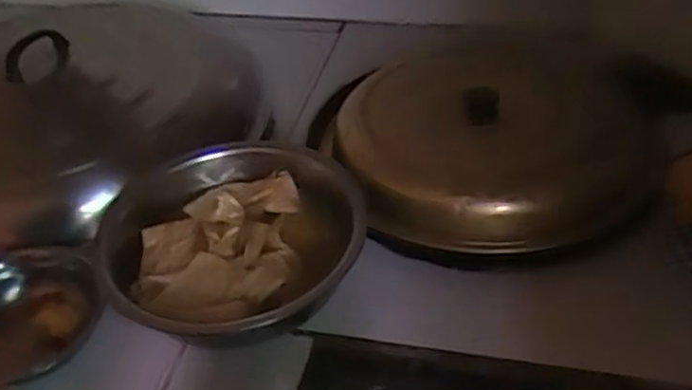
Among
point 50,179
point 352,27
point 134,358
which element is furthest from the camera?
point 352,27

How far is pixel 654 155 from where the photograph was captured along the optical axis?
720 mm

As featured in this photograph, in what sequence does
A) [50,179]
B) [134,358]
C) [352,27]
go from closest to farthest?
[134,358] → [50,179] → [352,27]

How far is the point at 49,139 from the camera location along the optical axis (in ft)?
2.860

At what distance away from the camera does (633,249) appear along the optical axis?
69.5 centimetres

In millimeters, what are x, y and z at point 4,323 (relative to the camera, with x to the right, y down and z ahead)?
(-355, 133, 694)

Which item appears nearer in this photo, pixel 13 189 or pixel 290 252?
pixel 290 252

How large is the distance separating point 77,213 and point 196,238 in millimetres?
203

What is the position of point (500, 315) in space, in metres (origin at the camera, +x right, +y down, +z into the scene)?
(0.170, 0.132, 0.727)

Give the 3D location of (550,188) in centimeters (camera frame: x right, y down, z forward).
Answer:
(22.6, -0.7, 73.7)

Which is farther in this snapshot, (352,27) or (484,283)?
(352,27)

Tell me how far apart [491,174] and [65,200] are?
53.0 centimetres

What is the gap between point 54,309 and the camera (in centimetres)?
70.3

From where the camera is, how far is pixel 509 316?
2.378 ft

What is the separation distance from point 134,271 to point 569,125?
0.542 meters

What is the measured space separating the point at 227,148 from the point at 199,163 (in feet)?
0.138

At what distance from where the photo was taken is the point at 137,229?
2.500 ft

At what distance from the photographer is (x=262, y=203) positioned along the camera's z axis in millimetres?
781

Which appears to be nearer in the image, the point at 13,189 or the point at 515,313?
the point at 515,313

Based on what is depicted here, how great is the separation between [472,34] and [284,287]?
0.551 m

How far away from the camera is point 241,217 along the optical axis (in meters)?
0.781

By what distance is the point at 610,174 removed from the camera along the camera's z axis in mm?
728

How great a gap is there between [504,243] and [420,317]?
5.00 inches
